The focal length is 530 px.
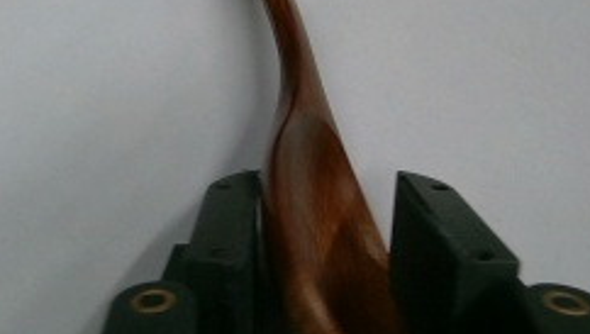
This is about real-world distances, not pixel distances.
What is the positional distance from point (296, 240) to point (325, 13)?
0.272ft

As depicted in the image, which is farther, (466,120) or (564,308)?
(466,120)

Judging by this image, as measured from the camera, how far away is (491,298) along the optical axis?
0.235ft

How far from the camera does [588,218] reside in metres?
0.13

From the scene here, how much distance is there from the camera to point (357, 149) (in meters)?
0.13

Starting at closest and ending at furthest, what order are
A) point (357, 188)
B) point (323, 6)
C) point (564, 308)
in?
point (564, 308) < point (357, 188) < point (323, 6)

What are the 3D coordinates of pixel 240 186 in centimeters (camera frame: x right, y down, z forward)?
(-0.9, 0.3, 9.1)

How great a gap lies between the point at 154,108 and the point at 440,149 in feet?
0.23

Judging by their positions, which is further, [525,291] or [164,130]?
[164,130]

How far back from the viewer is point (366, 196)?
0.353ft

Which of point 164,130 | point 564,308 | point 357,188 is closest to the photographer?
point 564,308

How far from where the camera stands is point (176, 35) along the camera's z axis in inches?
5.35

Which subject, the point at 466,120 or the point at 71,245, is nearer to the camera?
the point at 71,245

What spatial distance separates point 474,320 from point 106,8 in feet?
0.38

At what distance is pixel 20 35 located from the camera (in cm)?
13.0

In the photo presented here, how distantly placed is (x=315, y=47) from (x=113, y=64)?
0.05 metres

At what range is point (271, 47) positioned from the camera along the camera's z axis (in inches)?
5.43

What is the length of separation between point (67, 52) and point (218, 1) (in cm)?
4.1

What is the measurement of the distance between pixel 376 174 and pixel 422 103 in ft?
0.08

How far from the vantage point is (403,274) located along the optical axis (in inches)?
3.49

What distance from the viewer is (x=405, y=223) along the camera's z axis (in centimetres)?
8.9

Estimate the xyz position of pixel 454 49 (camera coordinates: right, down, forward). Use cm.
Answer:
(4.3, -3.2, 14.6)

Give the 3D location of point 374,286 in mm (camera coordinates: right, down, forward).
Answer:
(14, 21, 92)
